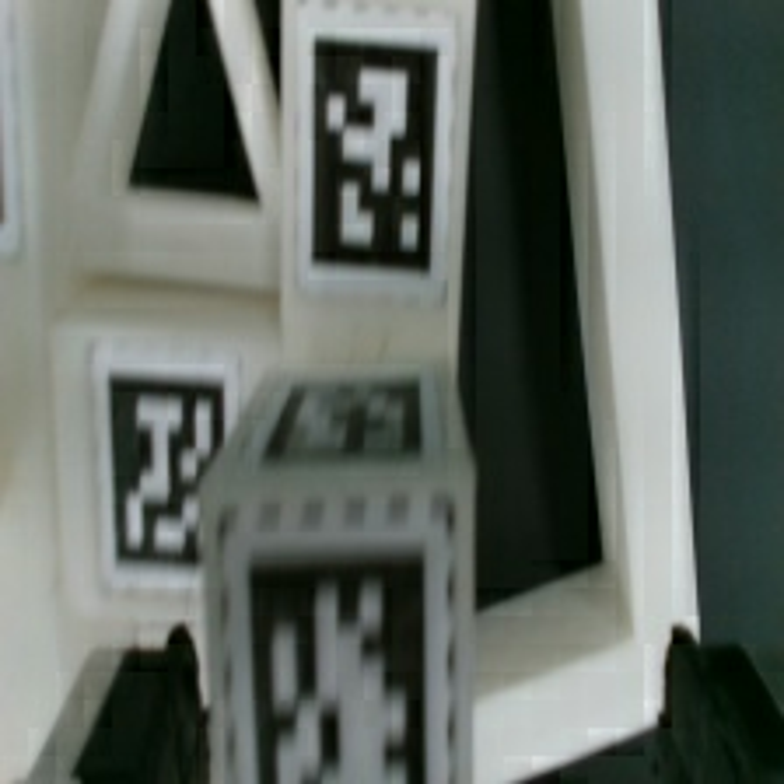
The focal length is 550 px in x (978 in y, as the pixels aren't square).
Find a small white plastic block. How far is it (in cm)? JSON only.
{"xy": [337, 509], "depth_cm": 6.1}
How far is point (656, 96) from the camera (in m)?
0.15
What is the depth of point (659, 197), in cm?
15.7
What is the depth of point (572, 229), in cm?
18.8
